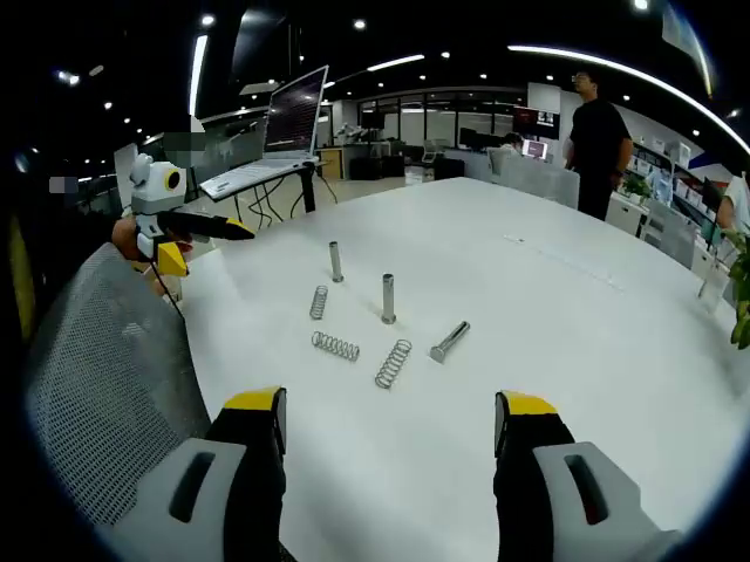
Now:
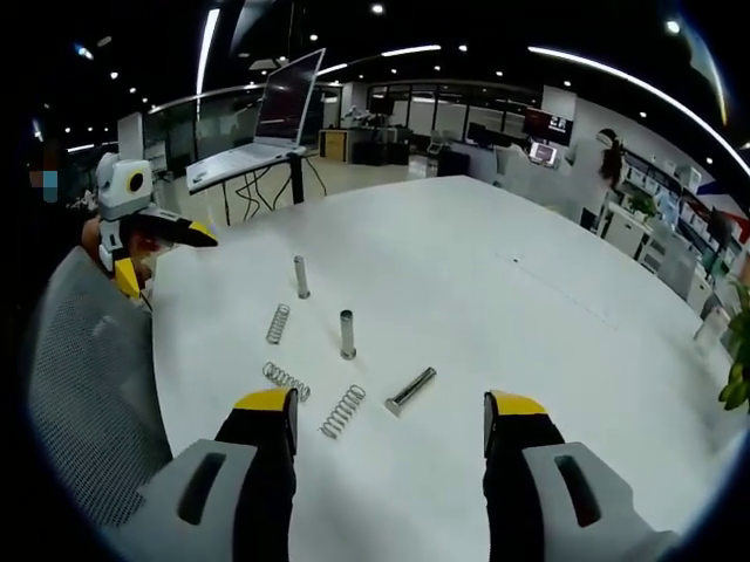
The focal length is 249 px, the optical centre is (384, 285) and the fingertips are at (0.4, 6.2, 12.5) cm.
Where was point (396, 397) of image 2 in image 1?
[440, 345]
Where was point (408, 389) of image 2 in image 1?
[449, 338]
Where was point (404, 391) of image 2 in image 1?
[446, 340]
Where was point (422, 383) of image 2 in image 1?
[461, 333]
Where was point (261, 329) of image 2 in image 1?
[303, 309]
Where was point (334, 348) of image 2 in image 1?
[374, 316]
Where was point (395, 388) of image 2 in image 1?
[437, 339]
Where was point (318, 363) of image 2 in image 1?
[362, 329]
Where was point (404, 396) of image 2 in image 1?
[447, 344]
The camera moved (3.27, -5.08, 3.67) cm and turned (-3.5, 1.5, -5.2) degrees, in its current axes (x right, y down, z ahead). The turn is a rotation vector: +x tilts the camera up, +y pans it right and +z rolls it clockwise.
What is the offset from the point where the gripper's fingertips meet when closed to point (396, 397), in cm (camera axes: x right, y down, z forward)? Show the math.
In image 1: (440, 345)
Lens distortion: too large to triangulate
Depth ≈ 20.7 cm
Right of the camera ≈ 1.1 cm
Down from the camera ≈ 10.1 cm
From the fingertips = (right, down, depth) - fingertips = (1.1, 10.1, 20.7) - (0.4, 6.2, 12.5) = (0.7, 3.9, 8.2) cm
Would the fingertips close on that exact spot? no
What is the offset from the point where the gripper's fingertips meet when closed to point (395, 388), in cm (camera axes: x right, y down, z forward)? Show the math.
In image 1: (437, 339)
Lens distortion: small
With the camera's turn undone = (437, 339) rotated by (3.5, -1.5, 5.2) degrees = (425, 327)
Parallax in y = 327 - 388 = -61 px
Pixels from centre = 327 - 285 = 42 px
Depth = (focal length · move down - pixels from centre · move ahead) / parallax = (249 · (-5.08) - 42 · 3.67) / (-61) = (-1264.92 - 154.14) / (-61) = -1419.06 / (-61) = 23.3 cm
Right of the camera ≈ 1.1 cm
Down from the camera ≈ 10.2 cm
From the fingertips = (right, down, depth) - fingertips = (1.1, 10.2, 23.3) - (0.4, 6.2, 12.5) = (0.7, 4.0, 10.8) cm
Would the fingertips close on that exact spot? no
